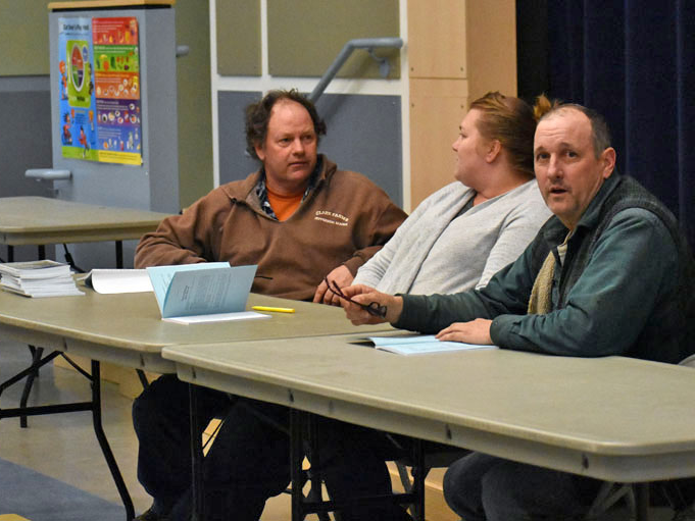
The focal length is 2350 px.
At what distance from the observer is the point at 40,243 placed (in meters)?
8.35

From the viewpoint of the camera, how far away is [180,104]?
46.9 ft

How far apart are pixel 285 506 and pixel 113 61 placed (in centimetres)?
316

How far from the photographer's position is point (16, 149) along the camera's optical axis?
42.5 ft

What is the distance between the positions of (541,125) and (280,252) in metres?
1.93

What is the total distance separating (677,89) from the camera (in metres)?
9.33

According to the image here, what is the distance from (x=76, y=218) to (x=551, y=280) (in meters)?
4.39

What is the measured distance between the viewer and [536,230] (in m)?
5.27

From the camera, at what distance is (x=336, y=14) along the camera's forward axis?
32.6 feet

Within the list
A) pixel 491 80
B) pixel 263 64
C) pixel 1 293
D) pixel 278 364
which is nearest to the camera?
pixel 278 364

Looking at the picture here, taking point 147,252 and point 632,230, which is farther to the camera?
point 147,252

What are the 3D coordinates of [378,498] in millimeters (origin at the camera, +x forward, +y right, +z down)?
(4607, 60, 465)

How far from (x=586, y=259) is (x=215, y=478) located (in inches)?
42.1

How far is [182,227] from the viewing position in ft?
21.4

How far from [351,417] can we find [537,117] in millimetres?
1775

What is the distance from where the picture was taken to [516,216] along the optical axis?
17.5 ft

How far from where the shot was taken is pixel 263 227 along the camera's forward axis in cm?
645

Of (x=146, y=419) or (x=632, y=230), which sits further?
(x=146, y=419)

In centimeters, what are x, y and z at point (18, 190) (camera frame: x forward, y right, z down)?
(1301, -181, -39)

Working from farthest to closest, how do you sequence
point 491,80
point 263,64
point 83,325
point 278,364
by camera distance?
point 263,64
point 491,80
point 83,325
point 278,364

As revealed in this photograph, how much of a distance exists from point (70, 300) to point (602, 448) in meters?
2.77

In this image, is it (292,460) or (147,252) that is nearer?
(292,460)

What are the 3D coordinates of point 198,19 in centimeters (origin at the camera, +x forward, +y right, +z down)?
(1416, -90, -145)
